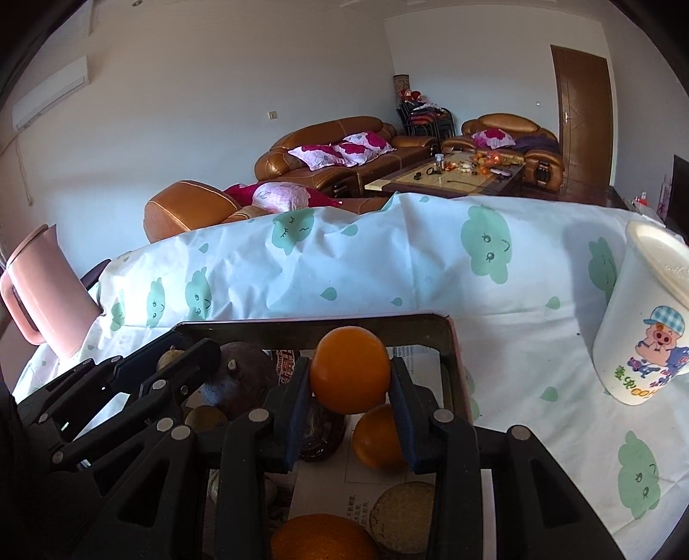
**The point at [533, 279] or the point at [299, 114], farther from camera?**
point at [299, 114]

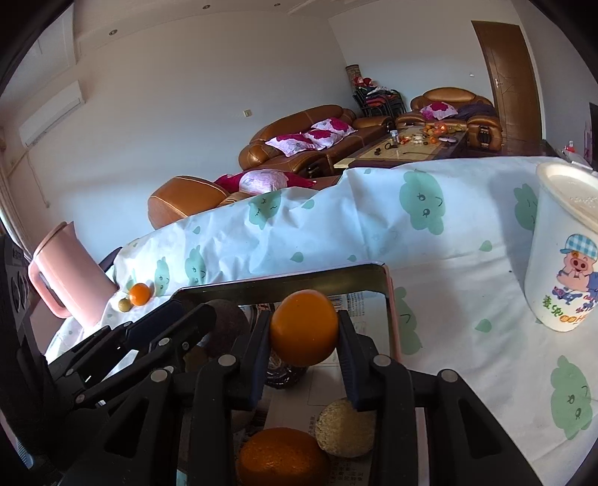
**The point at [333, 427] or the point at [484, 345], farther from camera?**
point at [484, 345]

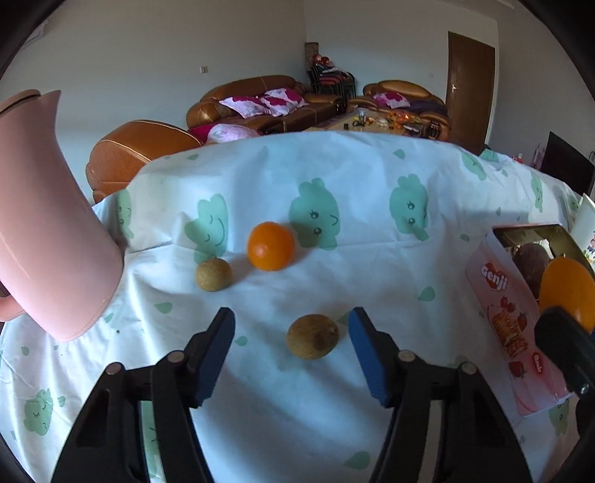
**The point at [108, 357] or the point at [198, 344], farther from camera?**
point at [108, 357]

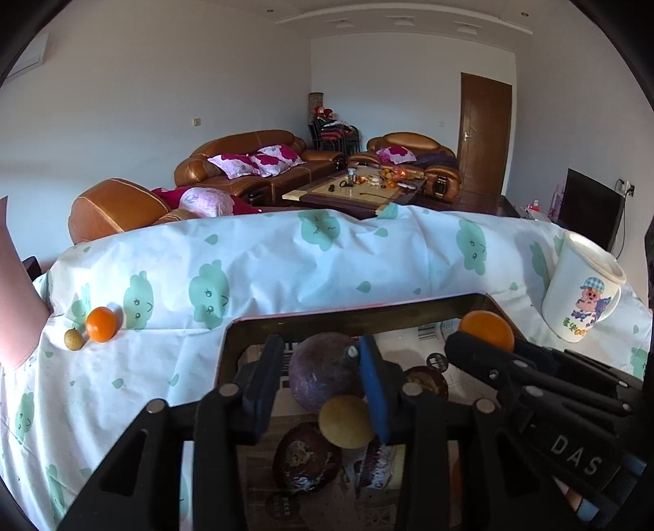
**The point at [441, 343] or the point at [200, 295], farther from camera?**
point at [200, 295]

